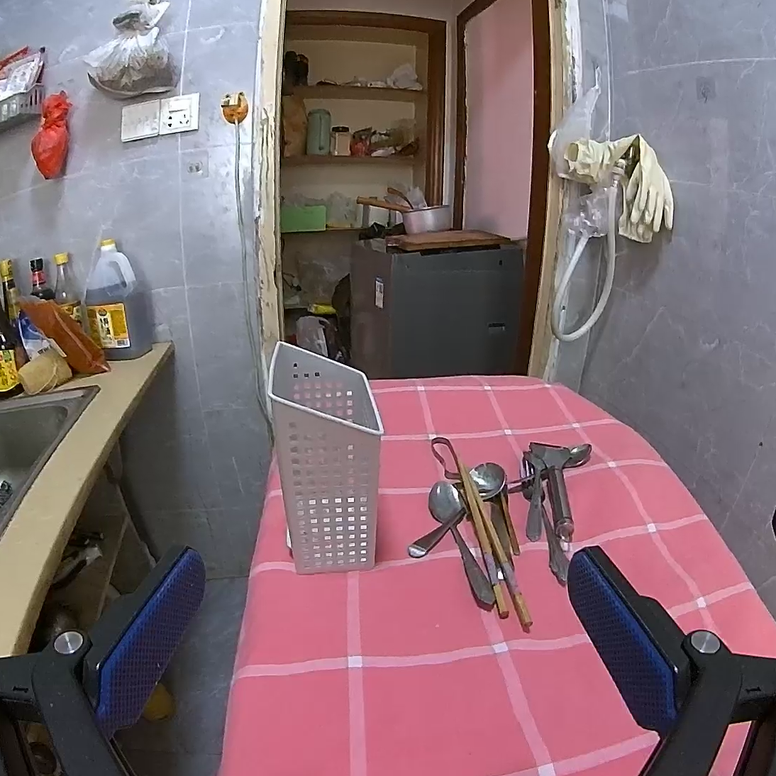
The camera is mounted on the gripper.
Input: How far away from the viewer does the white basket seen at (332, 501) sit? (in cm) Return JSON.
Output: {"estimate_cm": 32.2}
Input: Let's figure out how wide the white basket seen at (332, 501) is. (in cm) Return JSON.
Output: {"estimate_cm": 7.1}
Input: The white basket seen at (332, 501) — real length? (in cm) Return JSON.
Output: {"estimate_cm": 18.8}
